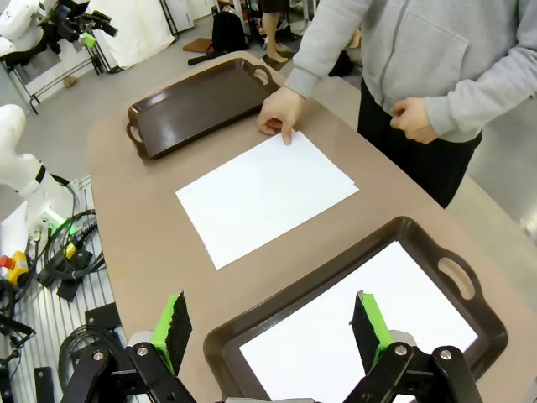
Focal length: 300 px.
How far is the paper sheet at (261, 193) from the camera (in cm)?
59.6
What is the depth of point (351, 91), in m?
2.18
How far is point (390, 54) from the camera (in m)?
0.54
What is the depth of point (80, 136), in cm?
239.5
